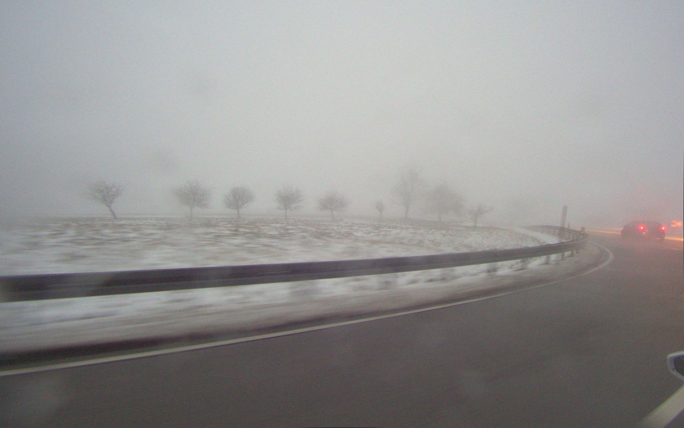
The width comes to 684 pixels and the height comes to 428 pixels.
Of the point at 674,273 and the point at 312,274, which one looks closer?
the point at 312,274

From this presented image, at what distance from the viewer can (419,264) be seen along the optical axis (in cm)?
748

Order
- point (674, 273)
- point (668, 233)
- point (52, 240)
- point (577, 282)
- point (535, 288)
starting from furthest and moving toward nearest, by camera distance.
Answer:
point (668, 233) → point (52, 240) → point (674, 273) → point (577, 282) → point (535, 288)

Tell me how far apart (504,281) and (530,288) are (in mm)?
562

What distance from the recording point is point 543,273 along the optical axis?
9.80m

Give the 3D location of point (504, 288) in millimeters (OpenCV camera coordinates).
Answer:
(3694, 1597, 8087)

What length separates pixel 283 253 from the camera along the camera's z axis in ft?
42.9

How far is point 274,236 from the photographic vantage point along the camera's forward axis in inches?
779

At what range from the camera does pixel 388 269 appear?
22.9 ft

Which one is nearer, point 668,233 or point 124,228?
point 124,228

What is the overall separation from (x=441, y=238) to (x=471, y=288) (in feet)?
56.3

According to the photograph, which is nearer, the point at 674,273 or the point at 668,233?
the point at 674,273

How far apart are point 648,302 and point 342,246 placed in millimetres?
11127

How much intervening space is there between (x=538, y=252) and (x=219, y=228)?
60.5 feet

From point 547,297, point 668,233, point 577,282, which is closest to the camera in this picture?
point 547,297

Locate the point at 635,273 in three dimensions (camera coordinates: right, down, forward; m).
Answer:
(8.85, 1.65, 10.68)

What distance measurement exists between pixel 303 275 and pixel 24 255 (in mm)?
9496

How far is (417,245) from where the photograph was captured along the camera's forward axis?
1878cm

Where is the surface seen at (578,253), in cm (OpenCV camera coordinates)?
(1023, 156, 1533)

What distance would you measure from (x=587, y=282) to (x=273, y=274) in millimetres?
8212

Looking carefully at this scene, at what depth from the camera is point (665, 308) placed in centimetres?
646

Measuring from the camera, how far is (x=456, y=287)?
7524 millimetres

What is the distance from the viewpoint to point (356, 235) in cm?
2402
